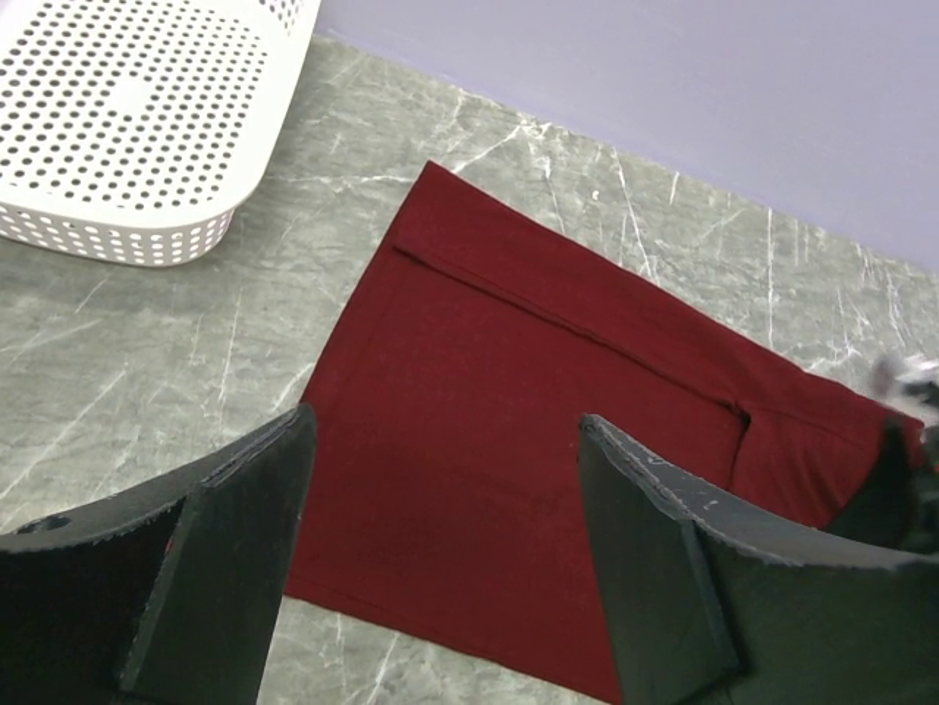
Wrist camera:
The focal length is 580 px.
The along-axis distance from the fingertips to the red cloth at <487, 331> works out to 24.1 centimetres.
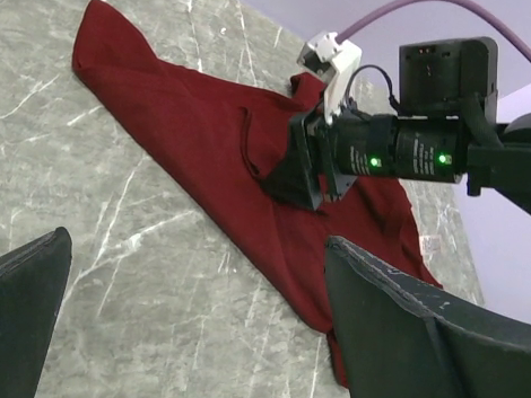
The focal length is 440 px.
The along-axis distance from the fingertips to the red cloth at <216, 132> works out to 32.1 centimetres.
